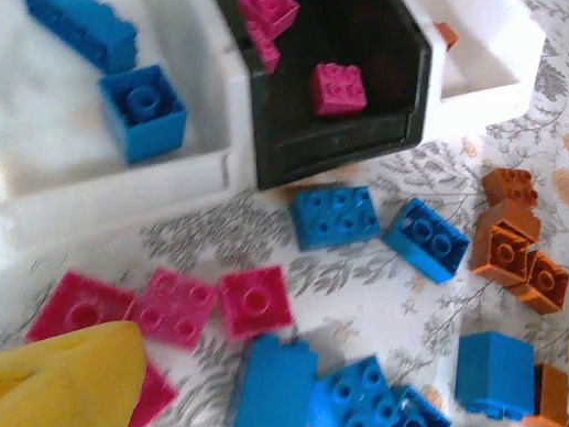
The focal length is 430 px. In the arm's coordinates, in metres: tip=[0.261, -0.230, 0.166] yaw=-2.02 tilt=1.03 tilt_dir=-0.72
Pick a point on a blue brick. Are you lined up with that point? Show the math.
Blue brick: pixel (144, 115)
Spot straight below the gripper: (247, 383)
Error right in the picture ≈ -0.067 m
Error up in the picture ≈ 0.119 m
Picture right, in the arm's axes = (cos(yaw), sin(yaw)) = (cos(-2.02), sin(-2.02)) = (-0.434, -0.901)
Picture up, in the arm's axes = (-sin(yaw), cos(yaw)) = (0.901, -0.434)
Move = error right × picture right + error up × picture up = -0.067 × (-0.434, -0.901) + 0.119 × (0.901, -0.434) = (0.136, 0.009) m
New position = tip + move = (0.261, -0.230) + (0.136, 0.009) = (0.397, -0.221) m
Length of the move = √(0.136² + 0.009²) = 0.136 m
Lined up (within 0.02 m)? 0.136 ≥ 0.02, so no
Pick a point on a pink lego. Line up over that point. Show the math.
Pink lego: pixel (254, 294)
Spot straight below the gripper: (247, 383)
Error right in the picture ≈ 0.001 m
Error up in the picture ≈ 0.042 m
Picture right, in the arm's axes = (cos(yaw), sin(yaw)) = (cos(-2.02), sin(-2.02)) = (-0.434, -0.901)
Picture up, in the arm's axes = (-sin(yaw), cos(yaw)) = (0.901, -0.434)
Move = error right × picture right + error up × picture up = 0.001 × (-0.434, -0.901) + 0.042 × (0.901, -0.434) = (0.037, -0.019) m
New position = tip + move = (0.261, -0.230) + (0.037, -0.019) = (0.298, -0.249) m
Length of the move = √(0.037² + (-0.019)²) = 0.042 m
Lined up to begin with (within 0.02 m)? 0.042 ≥ 0.02, so no
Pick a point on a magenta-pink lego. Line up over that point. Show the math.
Magenta-pink lego: pixel (172, 313)
Spot straight below the gripper: (247, 383)
Error right in the picture ≈ -0.037 m
Error up in the picture ≈ 0.030 m
Picture right, in the arm's axes = (cos(yaw), sin(yaw)) = (cos(-2.02), sin(-2.02)) = (-0.434, -0.901)
Picture up, in the arm's axes = (-sin(yaw), cos(yaw)) = (0.901, -0.434)
Move = error right × picture right + error up × picture up = -0.037 × (-0.434, -0.901) + 0.030 × (0.901, -0.434) = (0.043, 0.020) m
New position = tip + move = (0.261, -0.230) + (0.043, 0.020) = (0.304, -0.210) m
Length of the move = √(0.043² + 0.020²) = 0.047 m
Lined up to begin with (within 0.02 m)? 0.047 ≥ 0.02, so no
